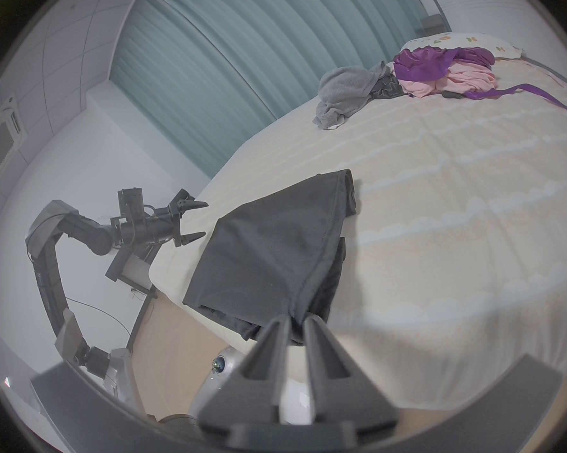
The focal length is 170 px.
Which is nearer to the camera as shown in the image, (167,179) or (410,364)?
(410,364)

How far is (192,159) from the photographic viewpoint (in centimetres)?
244.0

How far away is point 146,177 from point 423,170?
126.66 inches

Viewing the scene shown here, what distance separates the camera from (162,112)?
69.46 inches

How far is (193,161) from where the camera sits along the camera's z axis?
2463 millimetres

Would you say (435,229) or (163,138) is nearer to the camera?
(435,229)

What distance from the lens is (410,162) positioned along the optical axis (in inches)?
6.57

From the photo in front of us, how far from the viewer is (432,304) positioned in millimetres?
82

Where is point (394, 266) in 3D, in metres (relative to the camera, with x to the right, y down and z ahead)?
(0.092, 0.033, 0.117)

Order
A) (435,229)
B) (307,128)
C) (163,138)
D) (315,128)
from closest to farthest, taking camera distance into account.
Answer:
(435,229)
(315,128)
(307,128)
(163,138)

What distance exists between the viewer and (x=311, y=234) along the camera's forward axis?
166 millimetres

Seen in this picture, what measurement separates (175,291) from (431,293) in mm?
504

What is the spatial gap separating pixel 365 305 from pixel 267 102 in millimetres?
1892

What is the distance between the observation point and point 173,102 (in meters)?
1.612

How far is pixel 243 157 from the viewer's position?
3.061 feet

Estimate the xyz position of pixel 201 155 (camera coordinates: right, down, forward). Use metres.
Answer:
(-1.273, -1.091, 2.307)

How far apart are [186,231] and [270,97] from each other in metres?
1.512

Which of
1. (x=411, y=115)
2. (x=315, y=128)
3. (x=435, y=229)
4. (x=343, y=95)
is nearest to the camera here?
(x=435, y=229)

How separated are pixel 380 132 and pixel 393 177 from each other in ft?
0.460

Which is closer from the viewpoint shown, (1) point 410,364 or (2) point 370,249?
(1) point 410,364

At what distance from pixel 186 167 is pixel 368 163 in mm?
2863

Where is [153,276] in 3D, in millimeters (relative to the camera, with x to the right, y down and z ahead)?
(-643, 238, 673)

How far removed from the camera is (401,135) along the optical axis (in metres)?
0.207
